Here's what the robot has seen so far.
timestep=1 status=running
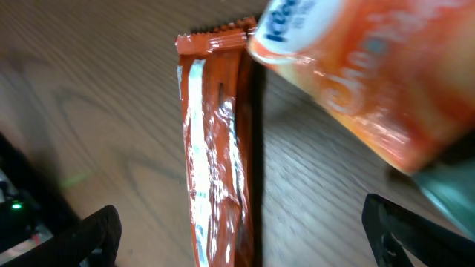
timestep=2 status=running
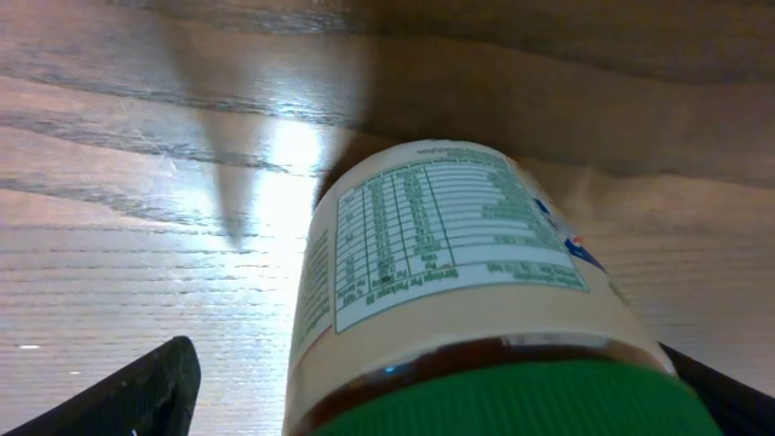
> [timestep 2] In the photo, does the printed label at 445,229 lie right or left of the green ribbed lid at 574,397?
left
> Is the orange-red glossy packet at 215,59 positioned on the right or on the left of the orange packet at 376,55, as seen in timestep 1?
left
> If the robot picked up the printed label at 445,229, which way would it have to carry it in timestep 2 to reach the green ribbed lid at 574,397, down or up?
down
